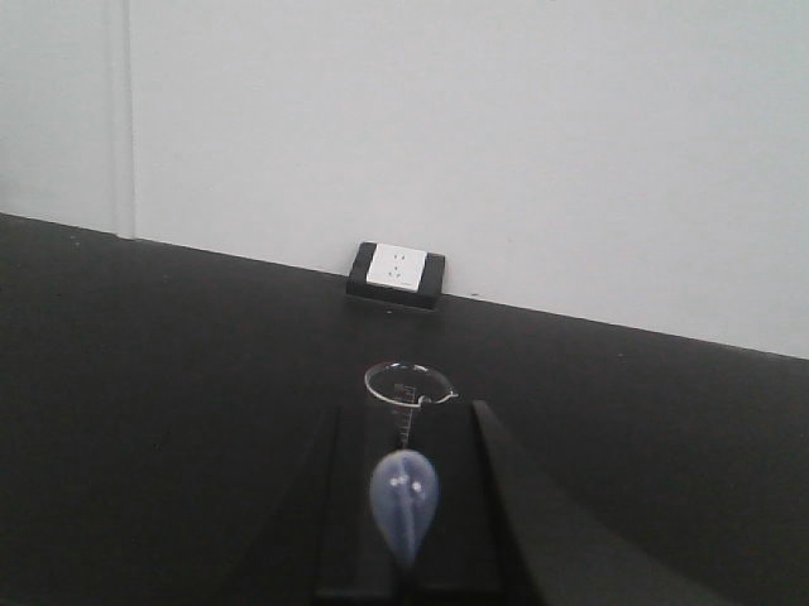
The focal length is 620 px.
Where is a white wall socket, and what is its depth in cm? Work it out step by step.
Location: (397, 265)
Opposite edges: (372, 262), (423, 272)
Span in pixels = sqrt((423 - 372)^2 + (272 - 262)^2) = 52 px
Actual span: about 8.3 cm
Distance = focal length * actual span / span in pixels = 620 * 8.3 / 52 = 99.0 cm
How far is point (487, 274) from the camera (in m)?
1.02
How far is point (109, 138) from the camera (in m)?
1.06
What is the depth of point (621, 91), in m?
0.90
